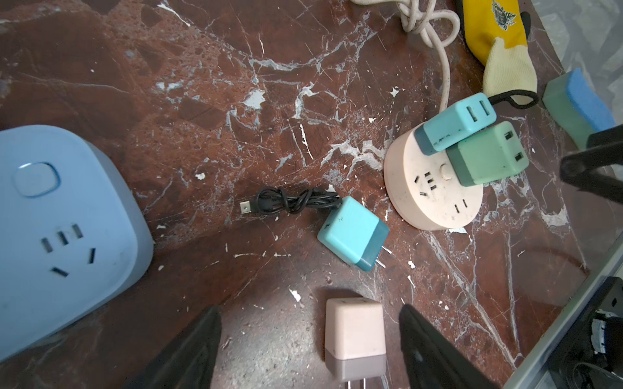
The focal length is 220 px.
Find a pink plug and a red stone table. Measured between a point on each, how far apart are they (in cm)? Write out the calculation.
Pink plug: pixel (354, 333), depth: about 15.6 cm
Red stone table: pixel (201, 101), depth: about 17.7 cm
Offset in the image plane: about 20.2 cm
Depth offset = 17.7 - 15.6 = 2.1 cm
Total distance = sqrt(offset in the image plane^2 + depth offset^2) = sqrt(20.2^2 + 2.1^2) = 20.3 cm
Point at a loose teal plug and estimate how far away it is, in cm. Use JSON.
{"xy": [352, 232], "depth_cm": 17.0}
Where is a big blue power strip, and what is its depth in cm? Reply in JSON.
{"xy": [60, 235], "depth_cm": 11.1}
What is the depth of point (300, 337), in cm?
16.9
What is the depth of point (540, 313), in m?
0.26
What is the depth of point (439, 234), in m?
0.23
